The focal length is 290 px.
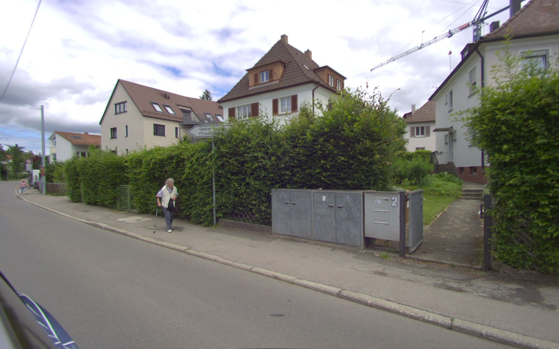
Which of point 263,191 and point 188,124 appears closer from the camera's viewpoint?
point 263,191

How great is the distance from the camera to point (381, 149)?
609cm

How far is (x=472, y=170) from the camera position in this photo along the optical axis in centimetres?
1708

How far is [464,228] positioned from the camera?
7.10 metres

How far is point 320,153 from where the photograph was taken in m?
6.70

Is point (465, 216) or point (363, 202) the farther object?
point (465, 216)

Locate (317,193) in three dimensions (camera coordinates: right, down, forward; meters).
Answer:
(0.91, 0.41, 6.21)

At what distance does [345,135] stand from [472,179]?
1448 centimetres

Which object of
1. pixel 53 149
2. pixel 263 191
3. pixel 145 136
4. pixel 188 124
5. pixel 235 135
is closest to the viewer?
pixel 263 191

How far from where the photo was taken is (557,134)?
388cm

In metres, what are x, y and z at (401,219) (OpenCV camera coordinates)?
(2.23, 0.78, 5.12)

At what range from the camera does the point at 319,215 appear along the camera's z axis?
20.2ft

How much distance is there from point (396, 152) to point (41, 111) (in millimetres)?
34018

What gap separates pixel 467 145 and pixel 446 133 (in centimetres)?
504

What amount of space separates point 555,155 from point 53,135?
2796 inches

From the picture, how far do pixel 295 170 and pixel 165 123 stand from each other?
3138 centimetres

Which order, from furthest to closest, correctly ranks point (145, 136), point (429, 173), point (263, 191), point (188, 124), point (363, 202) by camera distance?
1. point (188, 124)
2. point (145, 136)
3. point (429, 173)
4. point (263, 191)
5. point (363, 202)

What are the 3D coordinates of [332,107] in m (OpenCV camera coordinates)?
(1.34, -1.52, 6.84)

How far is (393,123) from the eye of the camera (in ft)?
20.8

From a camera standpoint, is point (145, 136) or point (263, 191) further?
point (145, 136)

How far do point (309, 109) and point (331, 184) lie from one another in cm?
193

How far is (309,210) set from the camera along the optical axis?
6.30m

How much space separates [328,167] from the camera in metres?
6.62
